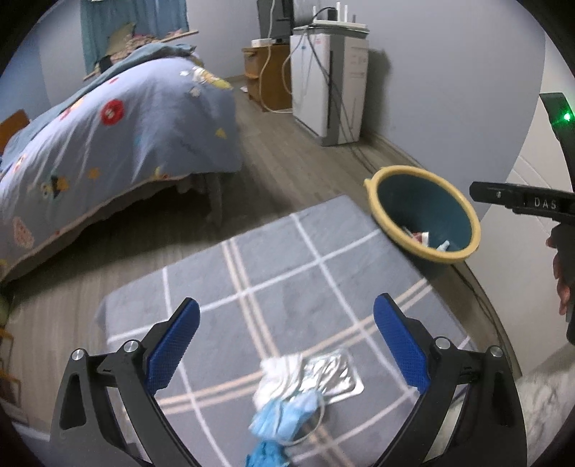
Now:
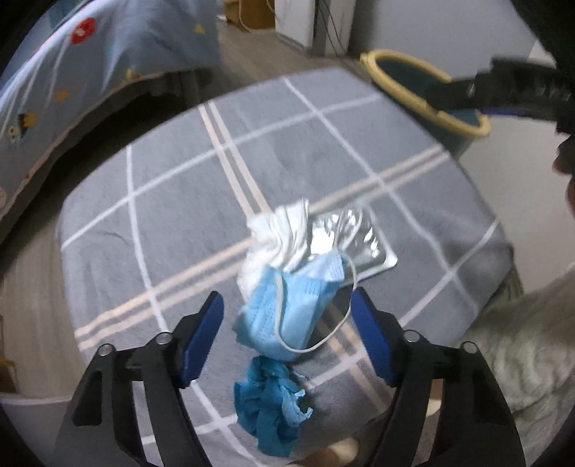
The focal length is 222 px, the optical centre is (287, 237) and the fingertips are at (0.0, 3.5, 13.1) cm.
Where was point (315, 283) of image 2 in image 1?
[298, 411]
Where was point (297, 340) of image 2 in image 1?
[287, 437]
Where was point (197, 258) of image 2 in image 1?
[225, 379]
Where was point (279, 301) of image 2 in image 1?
[277, 417]
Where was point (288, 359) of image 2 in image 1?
[280, 446]
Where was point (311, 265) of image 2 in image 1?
[298, 397]
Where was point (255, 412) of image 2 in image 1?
out of view
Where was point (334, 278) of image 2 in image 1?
[310, 409]
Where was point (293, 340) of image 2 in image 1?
[284, 437]
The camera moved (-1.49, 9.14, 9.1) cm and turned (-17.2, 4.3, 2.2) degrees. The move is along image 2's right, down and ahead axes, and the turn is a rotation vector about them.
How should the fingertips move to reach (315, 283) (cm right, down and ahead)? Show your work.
In image 1: (298, 411)
Lens distortion: too large to triangulate
Depth by eye ≈ 13.3 cm
Right of the camera = (x − centre x) × depth / focal length = (315 − 287) × 13.3 / 222 = 1.7 cm
Down from the camera = (y − centre y) × depth / focal length = (283 − 237) × 13.3 / 222 = 2.8 cm
From the fingertips = (right, down, depth) − fingertips = (1.7, 2.8, 13.3) − (0.0, 3.5, 13.1) = (1.7, -0.7, 0.2) cm
Would closing now pinch that exact spot? yes
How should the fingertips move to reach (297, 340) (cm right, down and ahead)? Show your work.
In image 1: (287, 437)
Lens distortion: too large to triangulate
Depth by eye ≈ 12.8 cm
Right of the camera ≈ 0.6 cm
Down from the camera ≈ 6.5 cm
From the fingertips = (right, down, depth) − fingertips = (0.6, 6.5, 12.8) − (0.0, 3.5, 13.1) = (0.6, 3.0, -0.3) cm
Would closing now pinch that exact spot? no
